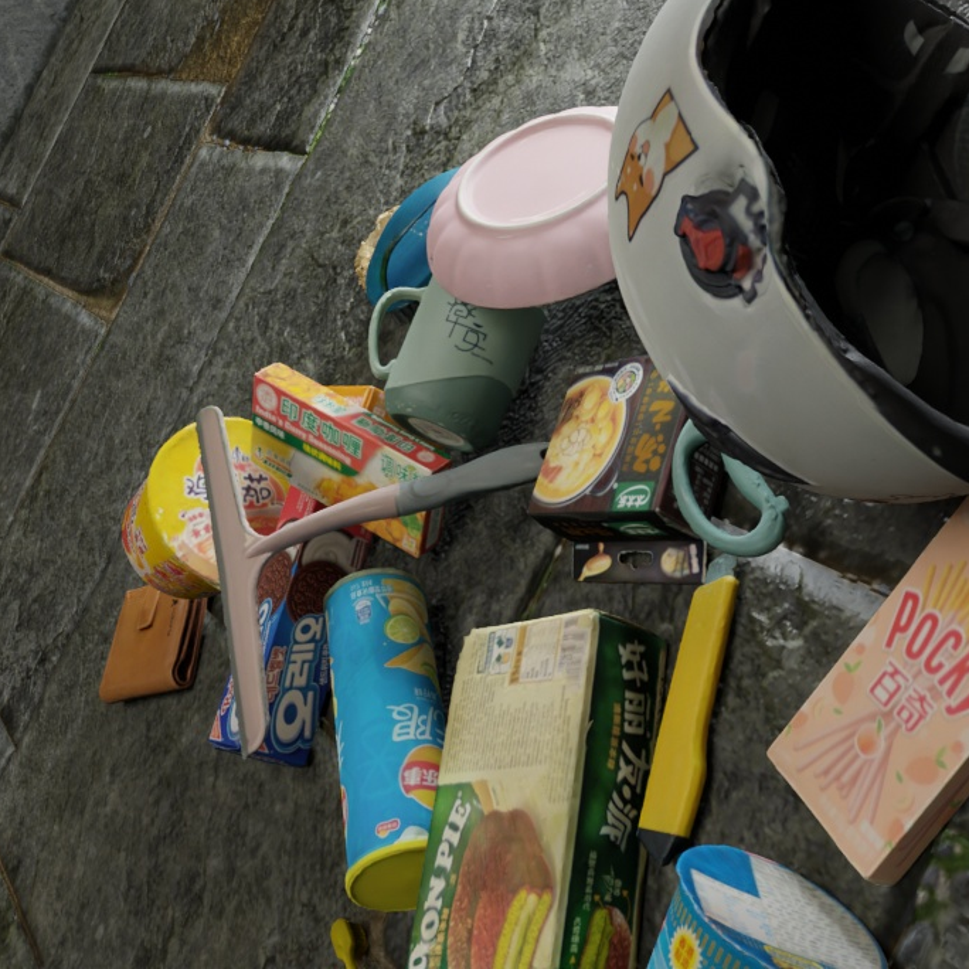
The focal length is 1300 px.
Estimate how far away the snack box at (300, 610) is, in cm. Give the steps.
Edges: (307, 494), (235, 753)
Actual span ≈ 19.8 cm
Apparent span = √((307 - 235)² + (753 - 494)²) = 269 px
Depth = focal length × actual span / apparent span = 1300 × 19.8 / 269 = 95.7 cm
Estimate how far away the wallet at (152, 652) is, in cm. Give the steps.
Edges: (148, 586), (121, 702)
Actual span ≈ 10.5 cm
Apparent span = √((148 - 121)² + (702 - 586)²) = 119 px
Depth = focal length × actual span / apparent span = 1300 × 10.5 / 119 = 114.7 cm
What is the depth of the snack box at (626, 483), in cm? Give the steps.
Edges: (642, 355), (640, 584)
Actual span ≈ 13.4 cm
Apparent span = √((642 - 640)² + (584 - 355)²) = 229 px
Depth = focal length × actual span / apparent span = 1300 × 13.4 / 229 = 76.1 cm
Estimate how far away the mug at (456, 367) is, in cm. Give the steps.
Edges: (367, 330), (528, 370)
Actual span ≈ 11.3 cm
Apparent span = √((528 - 367)² + (370 - 330)²) = 166 px
Depth = focal length × actual span / apparent span = 1300 × 11.3 / 166 = 88.5 cm
